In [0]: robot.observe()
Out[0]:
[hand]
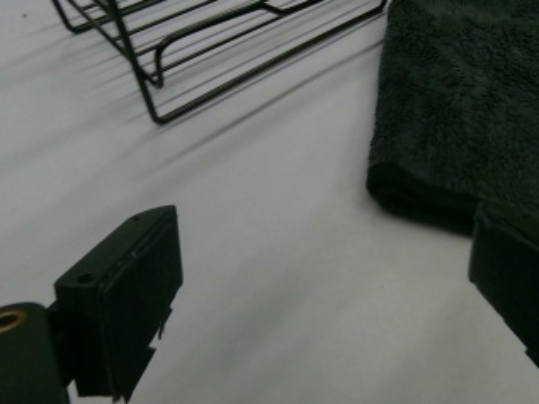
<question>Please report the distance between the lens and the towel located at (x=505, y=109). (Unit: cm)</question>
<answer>19.8 cm</answer>
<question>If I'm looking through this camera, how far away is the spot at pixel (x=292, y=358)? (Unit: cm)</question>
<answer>14.7 cm</answer>
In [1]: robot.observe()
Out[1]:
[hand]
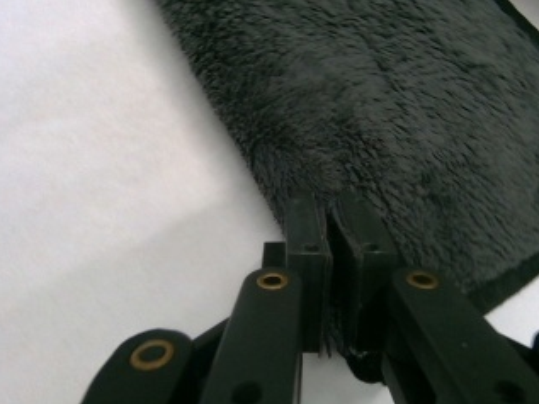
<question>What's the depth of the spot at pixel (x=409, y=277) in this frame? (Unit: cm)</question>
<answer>7.1 cm</answer>
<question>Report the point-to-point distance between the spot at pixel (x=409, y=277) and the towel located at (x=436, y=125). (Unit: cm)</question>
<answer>7.6 cm</answer>
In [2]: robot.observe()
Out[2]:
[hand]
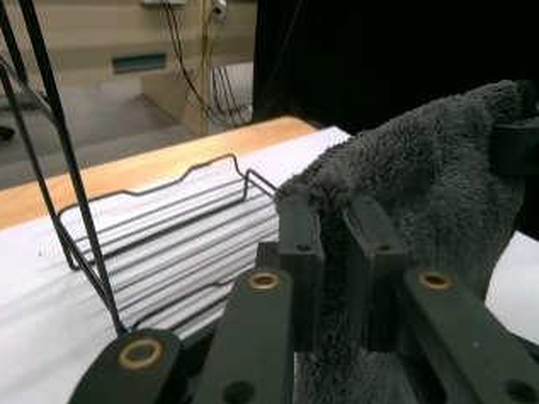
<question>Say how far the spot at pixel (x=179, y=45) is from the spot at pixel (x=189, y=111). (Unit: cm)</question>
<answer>34.3 cm</answer>
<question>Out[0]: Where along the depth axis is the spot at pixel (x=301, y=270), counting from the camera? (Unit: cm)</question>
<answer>16.7 cm</answer>
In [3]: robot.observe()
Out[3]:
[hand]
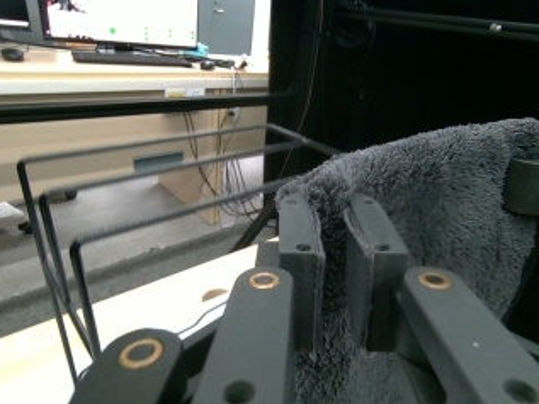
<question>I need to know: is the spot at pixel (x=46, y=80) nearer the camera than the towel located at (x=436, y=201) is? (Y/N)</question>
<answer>N</answer>
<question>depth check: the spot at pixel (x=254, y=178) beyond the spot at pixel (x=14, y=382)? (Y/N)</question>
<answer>Y</answer>
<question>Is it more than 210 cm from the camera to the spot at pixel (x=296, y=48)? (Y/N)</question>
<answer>N</answer>
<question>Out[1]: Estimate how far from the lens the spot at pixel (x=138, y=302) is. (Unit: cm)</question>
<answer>10.7 cm</answer>
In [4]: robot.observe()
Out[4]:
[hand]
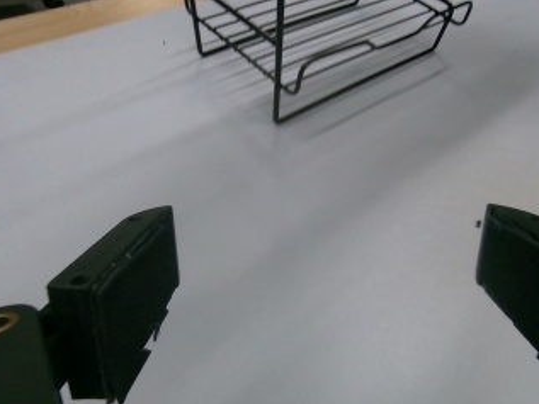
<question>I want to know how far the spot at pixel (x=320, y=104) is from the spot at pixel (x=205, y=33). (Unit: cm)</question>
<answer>13.9 cm</answer>
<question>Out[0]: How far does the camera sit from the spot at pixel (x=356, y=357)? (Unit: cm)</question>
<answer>14.7 cm</answer>
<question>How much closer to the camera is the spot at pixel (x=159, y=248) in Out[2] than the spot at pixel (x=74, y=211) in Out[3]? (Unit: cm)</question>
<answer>145.0 cm</answer>
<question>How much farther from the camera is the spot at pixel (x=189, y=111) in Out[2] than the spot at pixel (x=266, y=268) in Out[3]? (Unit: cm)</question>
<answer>169.6 cm</answer>
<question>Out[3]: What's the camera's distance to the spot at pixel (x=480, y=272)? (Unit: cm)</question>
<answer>16.8 cm</answer>
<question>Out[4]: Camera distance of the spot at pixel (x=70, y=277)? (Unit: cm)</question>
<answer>6.5 cm</answer>
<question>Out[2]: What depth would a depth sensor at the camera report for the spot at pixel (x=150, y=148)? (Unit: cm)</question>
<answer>164.9 cm</answer>
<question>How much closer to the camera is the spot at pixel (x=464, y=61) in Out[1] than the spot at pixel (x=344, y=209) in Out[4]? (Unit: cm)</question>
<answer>8.6 cm</answer>
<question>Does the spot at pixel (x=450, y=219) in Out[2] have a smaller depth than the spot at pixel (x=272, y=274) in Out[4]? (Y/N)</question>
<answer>Y</answer>
